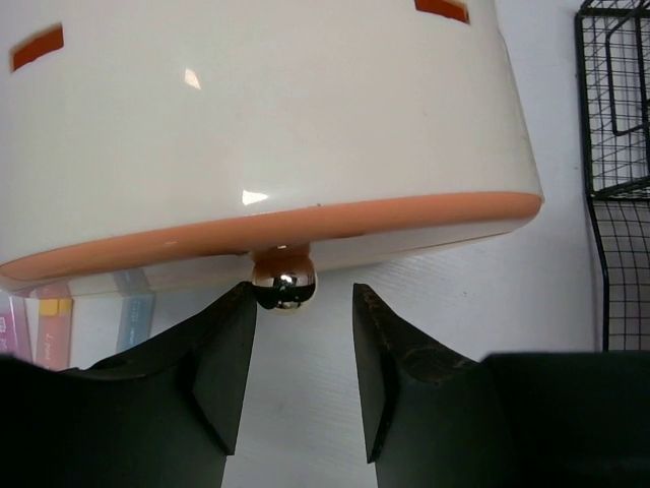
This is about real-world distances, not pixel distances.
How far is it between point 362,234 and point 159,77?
64 millimetres

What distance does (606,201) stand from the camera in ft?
1.18

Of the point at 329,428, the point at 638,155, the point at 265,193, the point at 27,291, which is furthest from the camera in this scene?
the point at 638,155

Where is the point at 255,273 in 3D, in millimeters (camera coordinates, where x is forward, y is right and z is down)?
(133, -21, 9)

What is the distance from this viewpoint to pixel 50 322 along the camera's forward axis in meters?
0.32

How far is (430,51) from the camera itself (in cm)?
10.6

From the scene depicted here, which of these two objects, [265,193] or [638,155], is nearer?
[265,193]

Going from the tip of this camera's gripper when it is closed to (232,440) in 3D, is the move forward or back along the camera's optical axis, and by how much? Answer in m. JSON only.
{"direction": "back", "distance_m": 0.037}

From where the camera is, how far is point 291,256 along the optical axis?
130 millimetres

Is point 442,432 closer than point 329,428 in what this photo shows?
Yes

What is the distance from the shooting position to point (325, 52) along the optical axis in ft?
0.33

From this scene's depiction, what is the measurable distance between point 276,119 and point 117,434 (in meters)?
0.07

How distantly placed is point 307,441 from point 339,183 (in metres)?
0.30

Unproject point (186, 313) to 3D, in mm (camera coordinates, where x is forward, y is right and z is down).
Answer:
(339, -112, 56)

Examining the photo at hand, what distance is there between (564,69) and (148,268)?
1.382ft

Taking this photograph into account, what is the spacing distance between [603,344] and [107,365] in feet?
1.34

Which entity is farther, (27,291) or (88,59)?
(27,291)

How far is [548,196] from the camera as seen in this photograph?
14.24 inches

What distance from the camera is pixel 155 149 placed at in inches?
3.80

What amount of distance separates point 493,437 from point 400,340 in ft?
0.18

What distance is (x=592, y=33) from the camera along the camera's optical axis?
37.5 cm

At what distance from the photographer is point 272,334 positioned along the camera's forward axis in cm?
34.1

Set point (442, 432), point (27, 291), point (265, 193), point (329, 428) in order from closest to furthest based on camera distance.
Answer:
point (442, 432) < point (265, 193) < point (27, 291) < point (329, 428)

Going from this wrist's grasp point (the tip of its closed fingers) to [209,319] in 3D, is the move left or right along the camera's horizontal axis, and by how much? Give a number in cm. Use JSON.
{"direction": "left", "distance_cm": 2.3}

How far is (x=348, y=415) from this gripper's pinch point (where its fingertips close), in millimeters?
229

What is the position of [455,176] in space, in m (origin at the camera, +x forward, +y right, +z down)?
(0.100, 0.035, -0.018)

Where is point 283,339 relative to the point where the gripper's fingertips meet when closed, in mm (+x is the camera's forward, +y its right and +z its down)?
(192, -23, 61)
